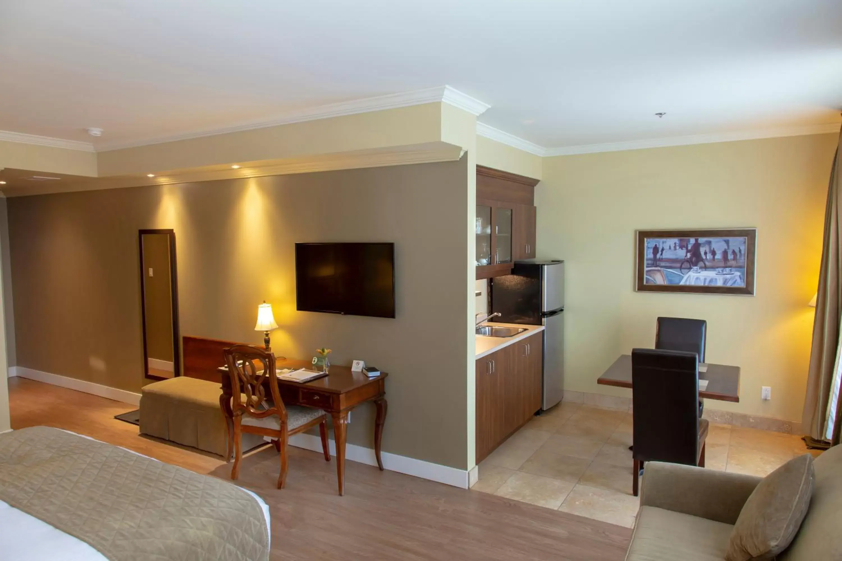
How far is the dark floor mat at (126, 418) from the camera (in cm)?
510.2
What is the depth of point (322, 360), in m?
3.963
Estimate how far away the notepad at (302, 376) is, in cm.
376.2
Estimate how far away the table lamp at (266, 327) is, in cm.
425.8
